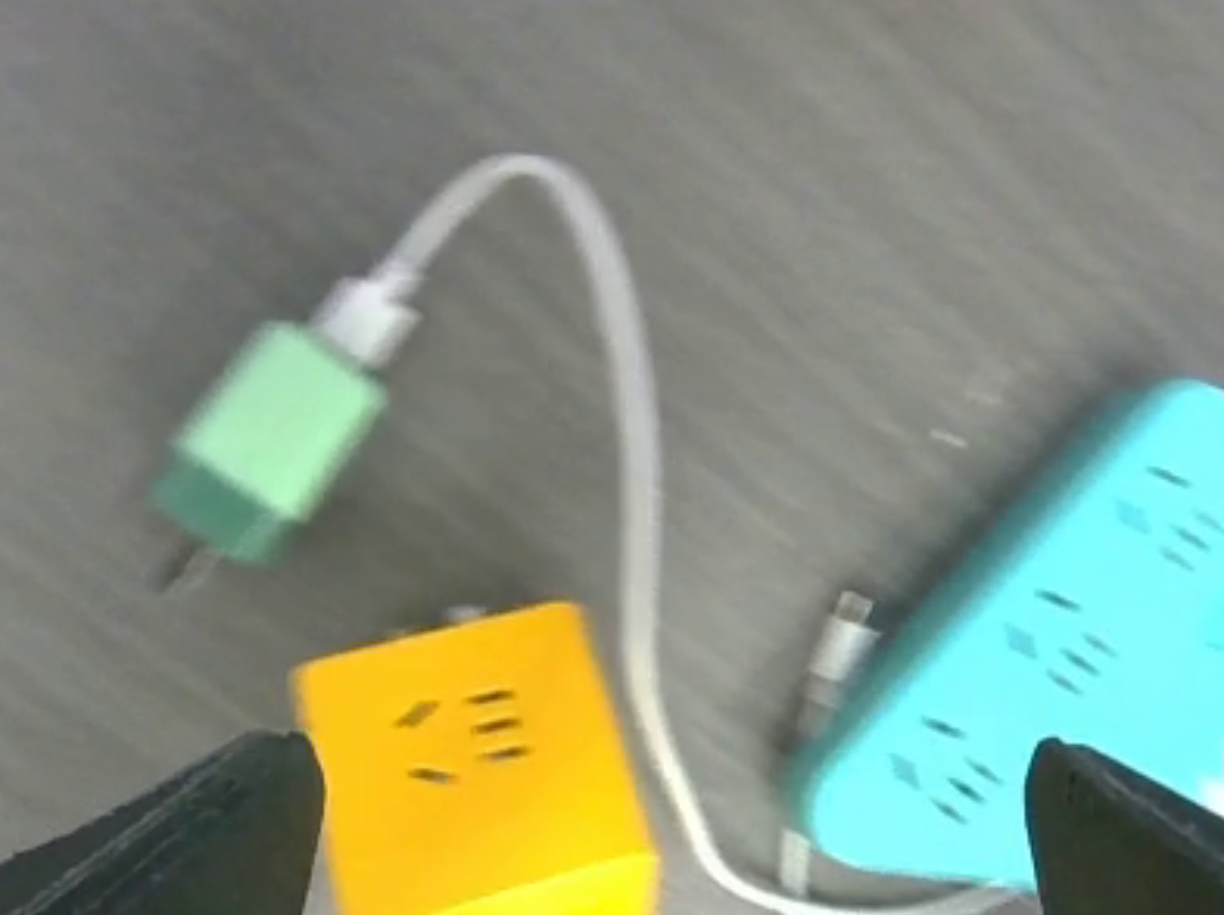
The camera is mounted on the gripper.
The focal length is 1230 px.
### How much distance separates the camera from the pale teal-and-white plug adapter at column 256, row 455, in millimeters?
Around 238 millimeters.

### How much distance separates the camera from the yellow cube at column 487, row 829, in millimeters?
Around 229 millimeters.

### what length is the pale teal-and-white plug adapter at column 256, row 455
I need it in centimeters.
Around 8.3 centimeters.

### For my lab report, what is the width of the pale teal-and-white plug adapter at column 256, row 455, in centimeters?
Around 2.9 centimeters.

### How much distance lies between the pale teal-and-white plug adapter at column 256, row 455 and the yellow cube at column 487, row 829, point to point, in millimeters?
Around 86 millimeters.

